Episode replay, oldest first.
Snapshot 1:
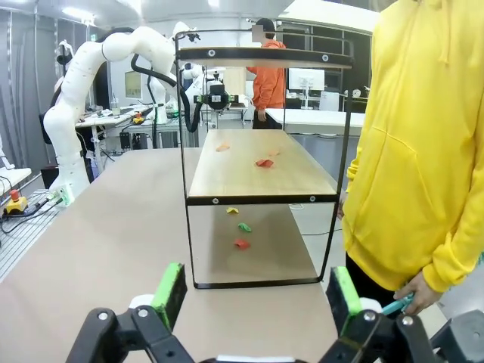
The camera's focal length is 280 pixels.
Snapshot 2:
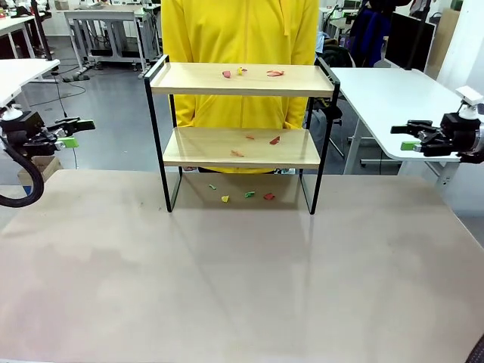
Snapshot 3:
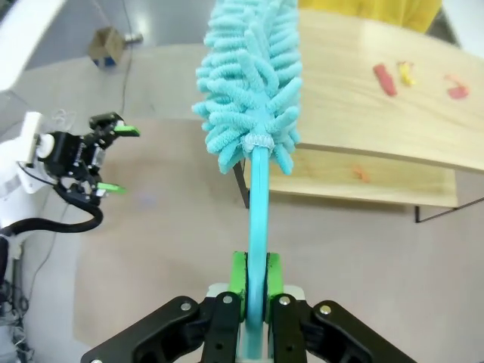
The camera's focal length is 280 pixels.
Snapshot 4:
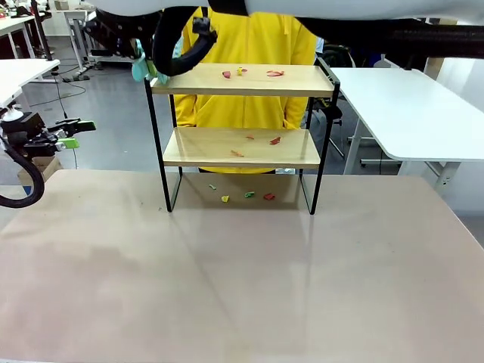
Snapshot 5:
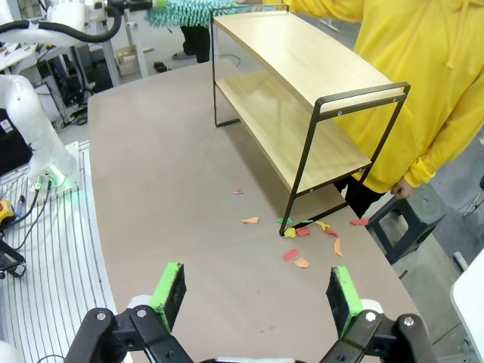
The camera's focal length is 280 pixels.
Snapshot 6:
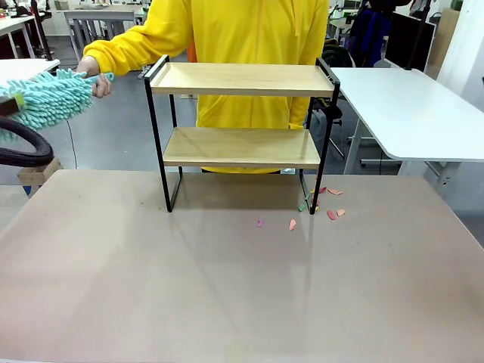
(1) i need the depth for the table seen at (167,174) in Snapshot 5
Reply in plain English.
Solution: The picture puts the table seen at (167,174) in Snapshot 5 at a depth of 0.729 m.
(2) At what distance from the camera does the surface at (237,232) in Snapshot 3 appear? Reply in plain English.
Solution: The surface at (237,232) in Snapshot 3 has a depth from the camera of 0.571 m.
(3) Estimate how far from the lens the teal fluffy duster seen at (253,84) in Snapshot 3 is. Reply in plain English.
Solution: The picture puts the teal fluffy duster seen at (253,84) in Snapshot 3 at a depth of 0.151 m.
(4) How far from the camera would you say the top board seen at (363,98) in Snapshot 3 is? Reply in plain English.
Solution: By my estimate, the top board seen at (363,98) in Snapshot 3 is 0.243 m from the camera.
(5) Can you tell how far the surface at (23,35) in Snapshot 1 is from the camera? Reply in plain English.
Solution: Measured from the camera, the surface at (23,35) in Snapshot 1 is 2.193 m away.
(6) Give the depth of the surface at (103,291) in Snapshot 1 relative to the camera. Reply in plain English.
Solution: The surface at (103,291) in Snapshot 1 lies at roughly 0.412 m from the camera.
